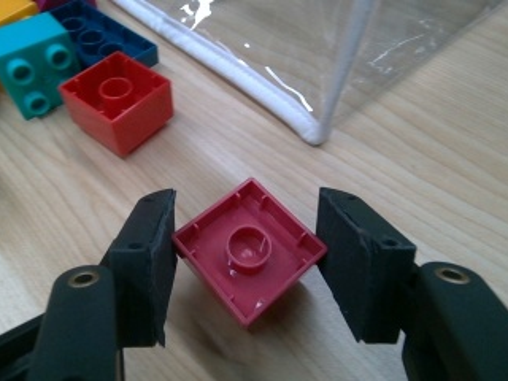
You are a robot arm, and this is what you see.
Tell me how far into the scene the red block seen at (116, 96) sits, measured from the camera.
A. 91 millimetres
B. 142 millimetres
B
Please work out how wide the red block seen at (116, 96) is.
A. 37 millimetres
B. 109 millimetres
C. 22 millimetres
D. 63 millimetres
A
